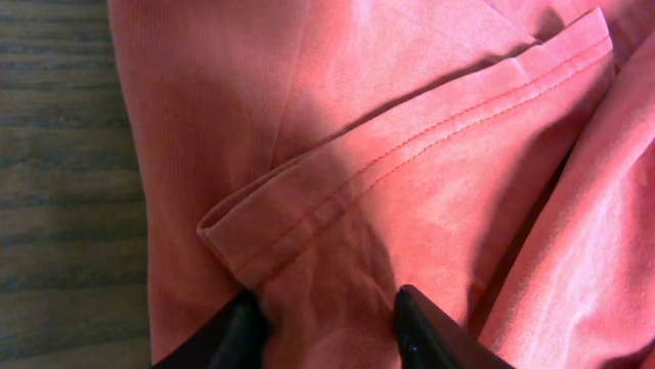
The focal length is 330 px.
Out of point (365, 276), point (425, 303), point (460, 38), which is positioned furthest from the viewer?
point (460, 38)

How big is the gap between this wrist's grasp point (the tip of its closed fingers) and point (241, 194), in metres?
0.040

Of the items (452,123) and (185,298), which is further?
(452,123)

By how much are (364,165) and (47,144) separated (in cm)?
9.3

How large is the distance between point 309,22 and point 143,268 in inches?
3.59

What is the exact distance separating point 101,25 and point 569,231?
167 millimetres

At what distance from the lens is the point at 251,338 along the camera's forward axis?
89mm

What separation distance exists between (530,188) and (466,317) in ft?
0.183

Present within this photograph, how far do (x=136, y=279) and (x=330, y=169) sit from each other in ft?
0.215

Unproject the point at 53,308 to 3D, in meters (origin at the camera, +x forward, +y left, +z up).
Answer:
(0.091, 0.076, -0.034)

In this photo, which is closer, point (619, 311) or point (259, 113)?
point (259, 113)

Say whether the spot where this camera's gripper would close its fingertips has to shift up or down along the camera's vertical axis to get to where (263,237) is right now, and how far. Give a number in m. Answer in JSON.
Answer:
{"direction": "up", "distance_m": 0.019}

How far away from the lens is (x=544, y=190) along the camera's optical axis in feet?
0.425

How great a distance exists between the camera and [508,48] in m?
0.131

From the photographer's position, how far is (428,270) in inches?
4.44

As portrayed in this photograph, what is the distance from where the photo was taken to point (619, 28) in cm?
14.9

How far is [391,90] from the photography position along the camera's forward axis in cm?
11.6

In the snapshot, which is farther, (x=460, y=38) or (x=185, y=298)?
(x=460, y=38)

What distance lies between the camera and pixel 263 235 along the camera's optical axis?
9.3cm

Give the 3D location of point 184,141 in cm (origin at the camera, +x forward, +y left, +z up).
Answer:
(9.5, 4.2, 1.3)

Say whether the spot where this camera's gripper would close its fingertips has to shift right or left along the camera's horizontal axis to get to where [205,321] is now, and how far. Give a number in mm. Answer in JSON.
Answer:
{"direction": "left", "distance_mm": 34}

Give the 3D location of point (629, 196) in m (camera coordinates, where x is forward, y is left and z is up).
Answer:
(0.145, -0.132, -0.005)

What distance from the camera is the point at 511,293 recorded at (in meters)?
0.110

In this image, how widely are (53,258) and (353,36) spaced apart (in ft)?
0.368

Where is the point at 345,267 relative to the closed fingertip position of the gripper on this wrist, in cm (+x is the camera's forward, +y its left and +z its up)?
(0.7, -0.6, 0.9)

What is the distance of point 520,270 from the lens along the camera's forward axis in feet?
0.368

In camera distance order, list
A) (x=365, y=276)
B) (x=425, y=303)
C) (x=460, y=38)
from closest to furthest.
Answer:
(x=425, y=303) < (x=365, y=276) < (x=460, y=38)
